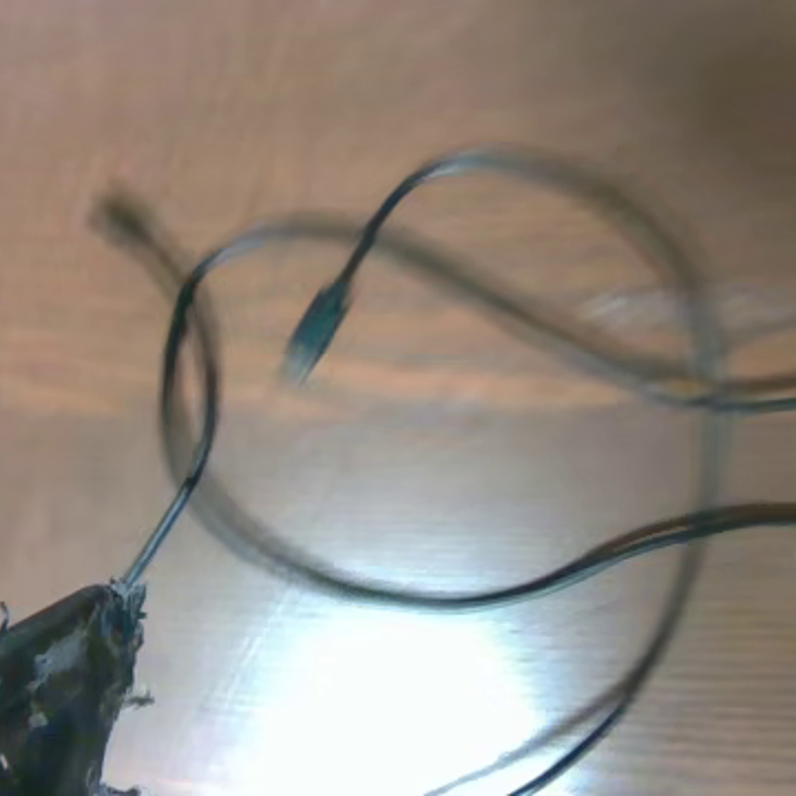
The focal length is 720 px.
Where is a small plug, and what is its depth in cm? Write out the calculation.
Position in the image: (321, 321)
Endpoints: (288, 377), (346, 280)
Apparent size = √((346 − 288)² + (377 − 280)²) = 113 px
True size ≈ 5.0 cm
Depth = focal length × true size / apparent size = 720 × 5.0 / 113 = 31.9 cm
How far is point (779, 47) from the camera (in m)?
0.29
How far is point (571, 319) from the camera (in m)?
0.30
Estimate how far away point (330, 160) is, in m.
0.32
